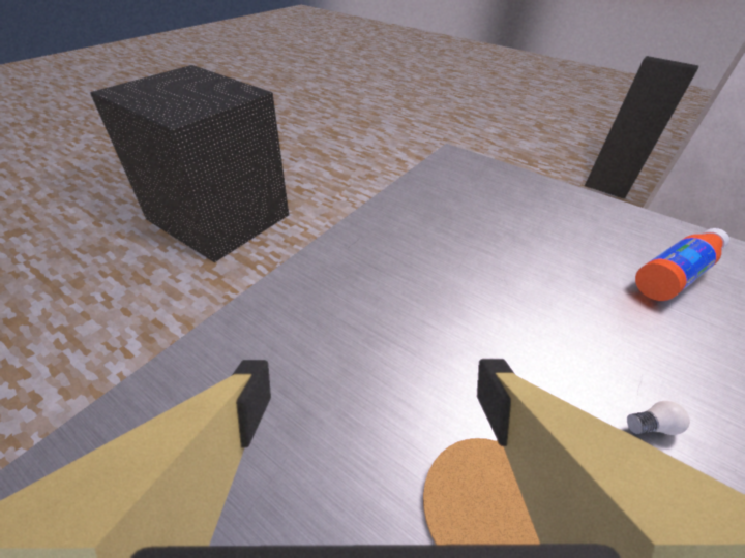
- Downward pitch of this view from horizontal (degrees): 44°
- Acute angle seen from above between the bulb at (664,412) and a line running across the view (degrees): 11°
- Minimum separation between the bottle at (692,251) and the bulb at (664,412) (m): 0.150 m
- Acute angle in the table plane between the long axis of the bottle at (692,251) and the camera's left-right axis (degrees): 35°
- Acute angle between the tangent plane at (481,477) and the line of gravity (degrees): 90°
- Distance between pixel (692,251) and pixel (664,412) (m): 0.230 m
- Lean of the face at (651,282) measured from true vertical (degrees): 0°
